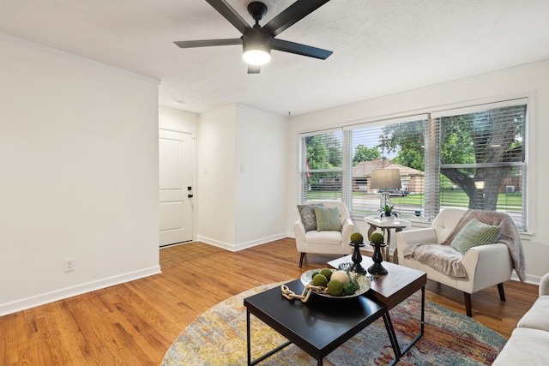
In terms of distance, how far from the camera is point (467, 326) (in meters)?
2.10

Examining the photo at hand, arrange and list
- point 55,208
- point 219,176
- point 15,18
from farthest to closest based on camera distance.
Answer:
point 219,176 > point 55,208 > point 15,18

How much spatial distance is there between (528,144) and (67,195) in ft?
16.7

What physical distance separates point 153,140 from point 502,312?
407cm

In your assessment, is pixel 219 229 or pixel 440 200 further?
pixel 219 229

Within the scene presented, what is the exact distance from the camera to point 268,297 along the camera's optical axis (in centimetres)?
169

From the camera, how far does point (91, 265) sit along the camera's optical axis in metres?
2.86

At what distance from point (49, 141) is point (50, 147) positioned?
59 millimetres

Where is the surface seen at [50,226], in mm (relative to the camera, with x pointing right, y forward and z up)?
(-2213, 2604, -432)

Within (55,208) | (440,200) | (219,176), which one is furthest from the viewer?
(219,176)

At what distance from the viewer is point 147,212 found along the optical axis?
3.32 m

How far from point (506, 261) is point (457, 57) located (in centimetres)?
209

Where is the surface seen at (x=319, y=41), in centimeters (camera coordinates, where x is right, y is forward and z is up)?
(43, 250, 134)

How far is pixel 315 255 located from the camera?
412cm

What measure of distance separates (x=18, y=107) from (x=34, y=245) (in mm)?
1300

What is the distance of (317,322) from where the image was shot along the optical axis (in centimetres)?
141

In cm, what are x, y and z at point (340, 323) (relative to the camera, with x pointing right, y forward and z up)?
(35, 140, -75)

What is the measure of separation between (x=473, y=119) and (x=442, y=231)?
1.54 m

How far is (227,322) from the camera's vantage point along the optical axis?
218 centimetres

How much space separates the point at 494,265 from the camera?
236 centimetres

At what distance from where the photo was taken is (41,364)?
1.72 metres

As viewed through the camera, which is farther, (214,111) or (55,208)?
(214,111)

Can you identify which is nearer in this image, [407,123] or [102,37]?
[102,37]
